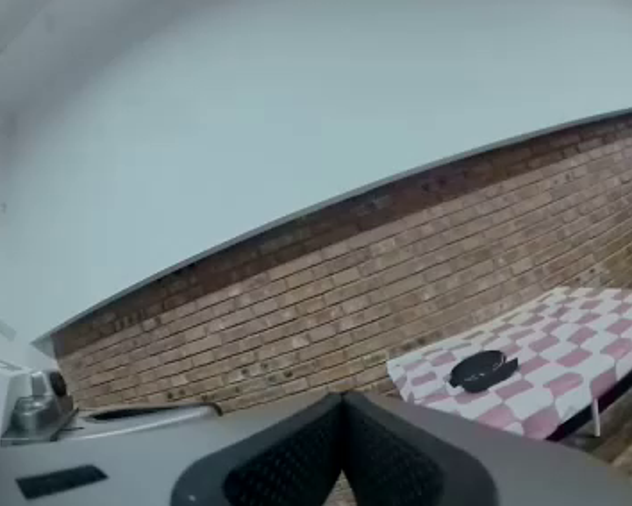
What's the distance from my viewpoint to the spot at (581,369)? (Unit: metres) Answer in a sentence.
The spot at (581,369) lies at roughly 0.389 m from the camera.
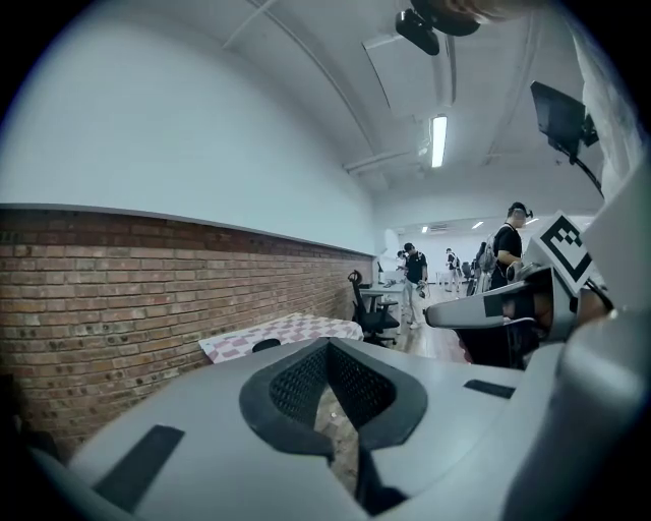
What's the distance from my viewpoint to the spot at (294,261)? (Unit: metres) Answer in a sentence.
The spot at (294,261) lies at roughly 1.425 m from the camera.
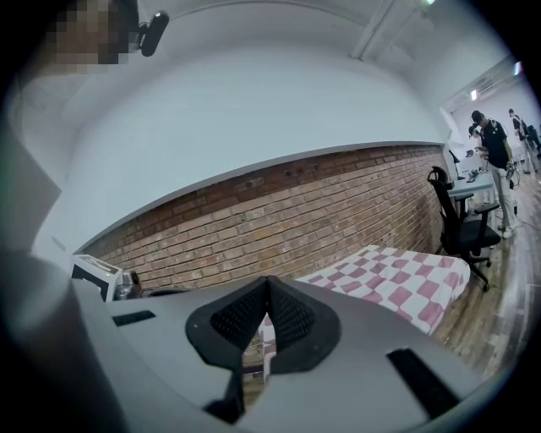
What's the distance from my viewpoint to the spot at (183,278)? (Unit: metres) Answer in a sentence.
The spot at (183,278) lies at roughly 0.650 m from the camera.
